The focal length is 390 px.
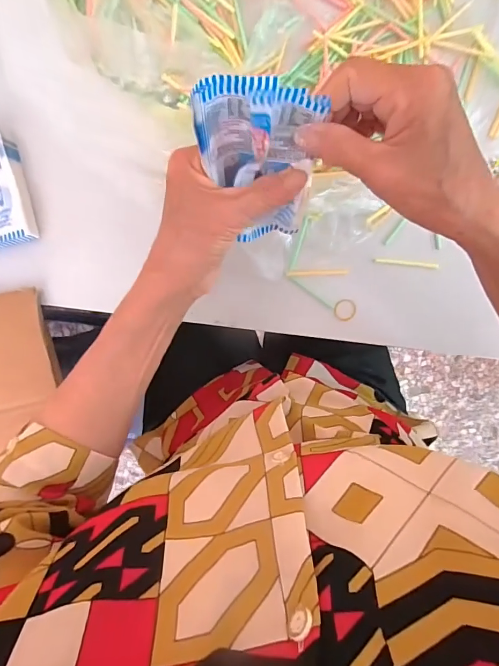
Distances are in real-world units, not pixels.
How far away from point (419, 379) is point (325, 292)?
79.2 centimetres

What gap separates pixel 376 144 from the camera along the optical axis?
0.717 feet

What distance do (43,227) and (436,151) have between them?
1.118 ft

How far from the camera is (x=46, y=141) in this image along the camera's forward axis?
0.341m

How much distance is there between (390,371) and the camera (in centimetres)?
55.9

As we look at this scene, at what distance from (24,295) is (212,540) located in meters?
0.290

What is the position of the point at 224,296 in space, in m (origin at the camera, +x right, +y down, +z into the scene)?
(-0.024, -0.036, 0.380)

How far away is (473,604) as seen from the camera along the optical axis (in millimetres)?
177

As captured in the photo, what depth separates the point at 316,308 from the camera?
383 mm

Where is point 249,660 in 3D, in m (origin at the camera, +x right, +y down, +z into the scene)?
(0.000, 0.141, 0.168)

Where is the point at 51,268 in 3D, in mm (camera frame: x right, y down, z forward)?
(-195, -63, 384)

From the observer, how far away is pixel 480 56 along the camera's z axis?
354 millimetres

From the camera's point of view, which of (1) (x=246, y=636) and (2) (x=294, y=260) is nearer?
(1) (x=246, y=636)

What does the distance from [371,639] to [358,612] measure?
0.011 meters

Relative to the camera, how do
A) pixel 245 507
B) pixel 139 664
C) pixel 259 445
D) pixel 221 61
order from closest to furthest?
pixel 139 664 → pixel 245 507 → pixel 259 445 → pixel 221 61

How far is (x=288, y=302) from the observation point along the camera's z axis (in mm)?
382

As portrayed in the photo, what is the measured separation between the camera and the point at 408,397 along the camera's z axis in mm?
1058

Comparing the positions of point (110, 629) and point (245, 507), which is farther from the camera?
point (245, 507)

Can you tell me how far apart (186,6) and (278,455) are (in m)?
0.395

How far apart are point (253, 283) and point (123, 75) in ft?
0.713

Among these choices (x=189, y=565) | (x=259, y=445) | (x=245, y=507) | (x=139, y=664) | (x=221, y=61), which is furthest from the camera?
(x=221, y=61)

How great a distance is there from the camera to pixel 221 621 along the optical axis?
0.182 metres

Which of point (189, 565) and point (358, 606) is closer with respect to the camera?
point (358, 606)
